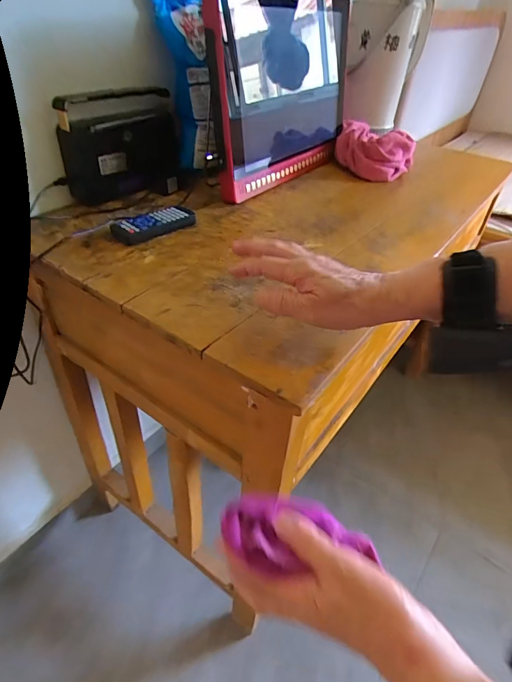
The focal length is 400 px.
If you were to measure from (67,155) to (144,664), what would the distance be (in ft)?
2.968

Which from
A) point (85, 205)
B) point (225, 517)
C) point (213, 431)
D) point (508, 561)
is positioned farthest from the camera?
point (508, 561)

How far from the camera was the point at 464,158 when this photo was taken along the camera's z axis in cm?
97.6

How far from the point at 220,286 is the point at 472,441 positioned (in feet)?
3.504

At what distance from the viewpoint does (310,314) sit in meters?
0.340

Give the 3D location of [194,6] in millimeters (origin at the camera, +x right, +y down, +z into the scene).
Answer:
(-92, -497, 601)

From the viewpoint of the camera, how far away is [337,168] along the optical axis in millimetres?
818

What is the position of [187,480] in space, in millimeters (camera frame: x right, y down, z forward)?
(-103, 211, 610)

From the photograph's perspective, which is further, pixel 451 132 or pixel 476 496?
pixel 451 132

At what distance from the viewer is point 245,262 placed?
37.2cm

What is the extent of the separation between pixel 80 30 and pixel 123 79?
77mm

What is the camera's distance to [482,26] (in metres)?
1.437

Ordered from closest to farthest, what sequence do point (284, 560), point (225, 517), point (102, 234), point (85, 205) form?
point (284, 560) < point (225, 517) < point (102, 234) < point (85, 205)

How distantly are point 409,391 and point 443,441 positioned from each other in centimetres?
21.0

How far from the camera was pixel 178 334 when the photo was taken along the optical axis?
40.0 cm

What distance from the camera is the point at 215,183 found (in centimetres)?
68.8

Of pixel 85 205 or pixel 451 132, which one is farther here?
pixel 451 132

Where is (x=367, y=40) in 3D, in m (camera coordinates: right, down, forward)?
(0.238, -0.639, 0.858)

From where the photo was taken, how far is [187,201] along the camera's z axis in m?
0.644

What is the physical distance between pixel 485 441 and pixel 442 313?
1.075 m

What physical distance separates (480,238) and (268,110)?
1631 millimetres

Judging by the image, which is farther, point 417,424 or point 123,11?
point 417,424

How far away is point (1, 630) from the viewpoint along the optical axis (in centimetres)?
78.8
